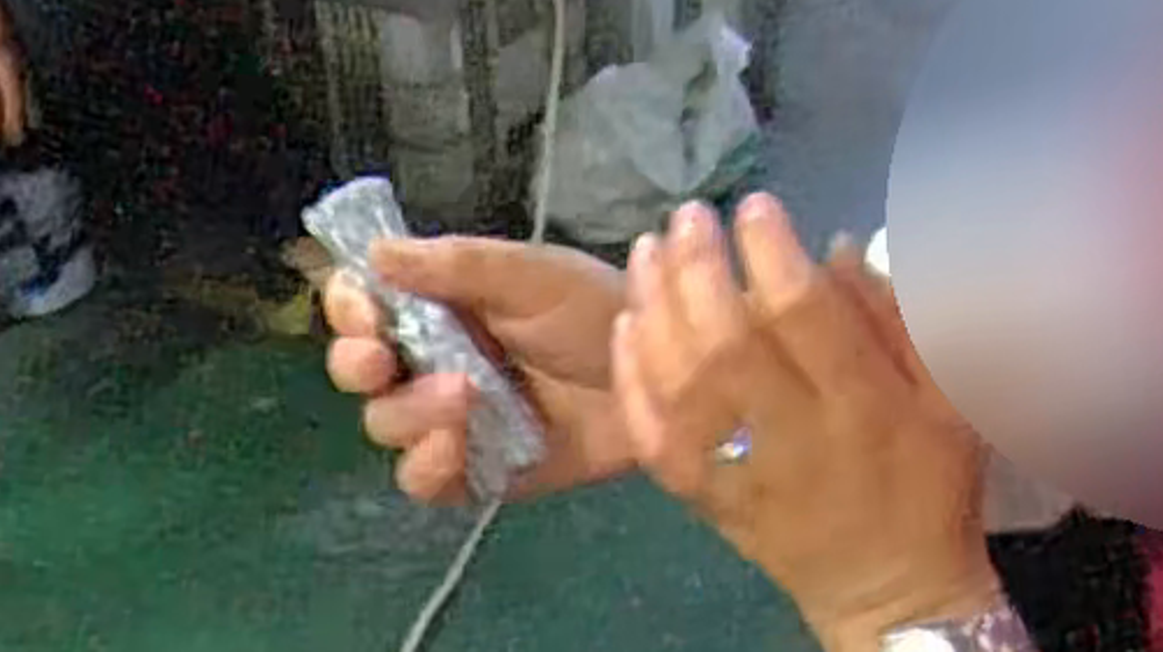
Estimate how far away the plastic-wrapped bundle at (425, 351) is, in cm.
45.4
